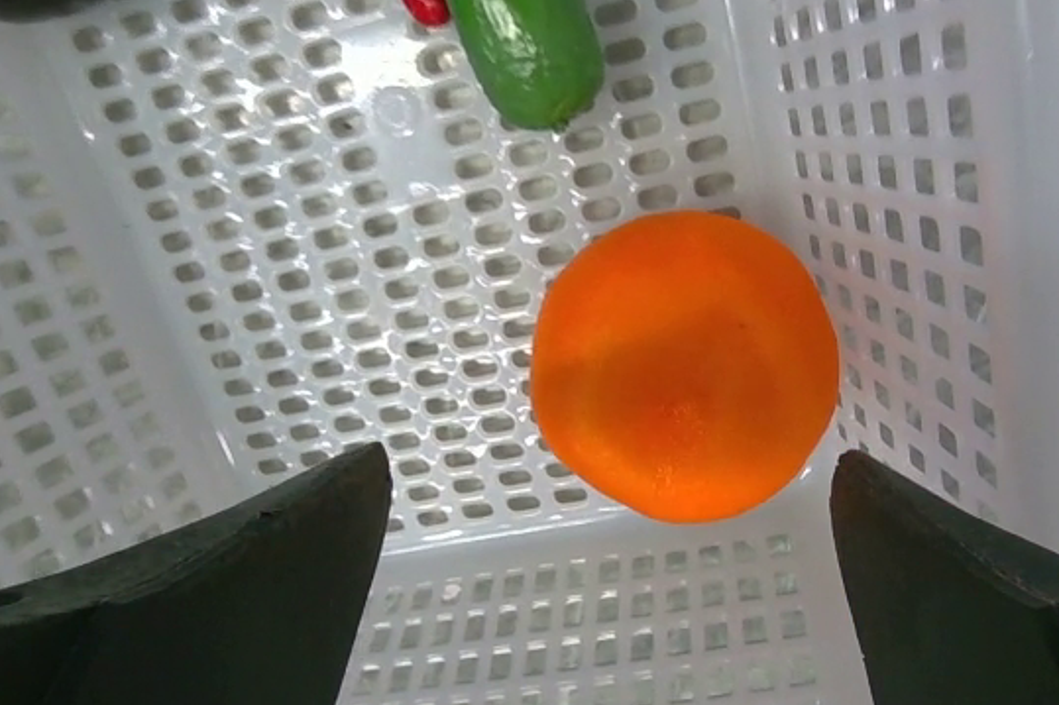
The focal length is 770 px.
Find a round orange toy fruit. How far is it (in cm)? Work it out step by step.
Pixel: (684, 372)
Edge pixels: (546, 294), (822, 432)
Span in pixels = √((822 - 546)² + (432 - 294)²) = 309 px
Physical span ≈ 7.2 cm
Depth = focal length × physical span / span in pixels = 770 × 7.2 / 309 = 17.9 cm
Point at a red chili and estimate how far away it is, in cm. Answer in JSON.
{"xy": [423, 8], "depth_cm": 19.1}
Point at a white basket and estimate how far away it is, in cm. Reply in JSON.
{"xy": [278, 244], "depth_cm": 22.5}
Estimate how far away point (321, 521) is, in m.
0.120
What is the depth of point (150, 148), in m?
0.218
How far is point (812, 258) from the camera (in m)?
0.200
